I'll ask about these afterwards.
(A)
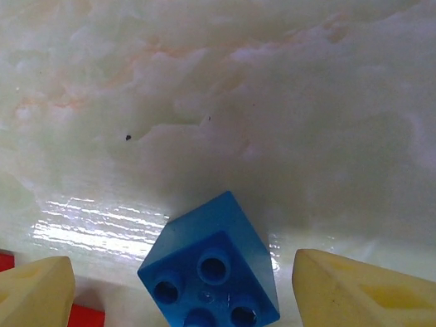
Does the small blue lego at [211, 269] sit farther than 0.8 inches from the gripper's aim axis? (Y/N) N
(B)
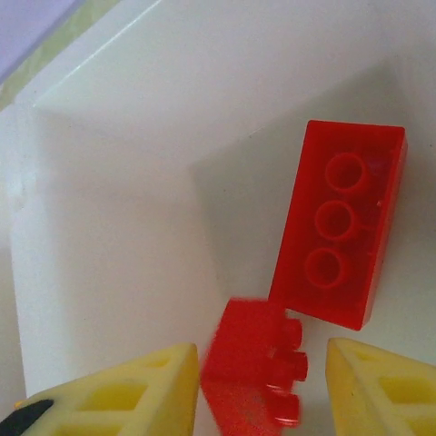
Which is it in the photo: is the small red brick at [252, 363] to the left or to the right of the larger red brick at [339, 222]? Left
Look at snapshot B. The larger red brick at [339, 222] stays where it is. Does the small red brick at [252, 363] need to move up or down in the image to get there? Up
